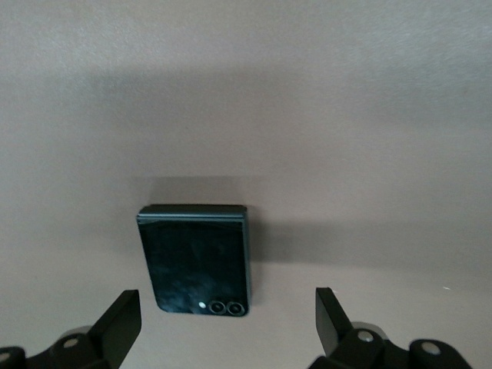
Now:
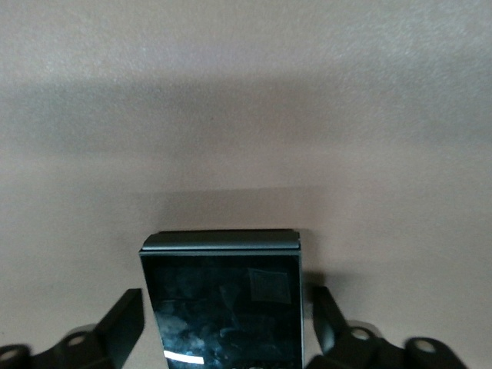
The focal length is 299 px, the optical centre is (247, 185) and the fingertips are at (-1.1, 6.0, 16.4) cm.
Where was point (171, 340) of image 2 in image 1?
[158, 280]
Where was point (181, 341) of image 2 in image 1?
[164, 281]
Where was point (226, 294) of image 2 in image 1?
[195, 248]
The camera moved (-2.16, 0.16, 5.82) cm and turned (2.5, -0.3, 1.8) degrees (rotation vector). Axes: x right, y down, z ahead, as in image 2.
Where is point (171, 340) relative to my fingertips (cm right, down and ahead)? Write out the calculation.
Match in image 1: (158, 280)
Lens distortion: small
With the camera's turn undone = (158, 280) rotated by (-2.5, 0.3, -1.8) degrees = (162, 297)
Shift in y = 297 − 340 = -43 px
Pixels from centre = 297 − 185 = 112 px
Depth = (focal length × move down − pixels from centre × move ahead) / shift = (299 × 0.16 − 112 × 5.82) / (-43) = (47.84 − 651.84) / (-43) = -604 / (-43) = 14.0 cm
Right of the camera = (x − centre x) × depth / focal length = (171 − 247) × 14.0 / 299 = -3.6 cm
Down from the camera = (y − centre y) × depth / focal length = (340 − 185) × 14.0 / 299 = 7.3 cm
Offset = (right, down, depth) − fingertips = (-3.6, 7.3, 14.0) − (-1.1, 6.0, 16.4) = (-2.5, 1.3, -2.4) cm
Is that point where the fingertips would close? maybe
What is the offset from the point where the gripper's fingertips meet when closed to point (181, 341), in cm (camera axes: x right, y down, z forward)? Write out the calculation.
Match in image 1: (164, 281)
Lens distortion: small
With the camera's turn undone = (164, 281) rotated by (-2.5, 0.3, -1.8) degrees = (168, 298)
Shift in y = 298 − 341 = -43 px
Pixels from centre = 298 − 185 = 113 px
Depth = (focal length × move down − pixels from centre × move ahead) / shift = (299 × 0.16 − 113 × 5.82) / (-43) = (47.84 − 657.66) / (-43) = -609.82 / (-43) = 14.2 cm
Right of the camera = (x − centre x) × depth / focal length = (181 − 247) × 14.2 / 299 = -3.1 cm
Down from the camera = (y − centre y) × depth / focal length = (341 − 185) × 14.2 / 299 = 7.4 cm
Offset = (right, down, depth) − fingertips = (-3.1, 7.4, 14.2) − (-1.1, 6.0, 16.4) = (-2.0, 1.4, -2.2) cm
Is that point where the fingertips would close? maybe
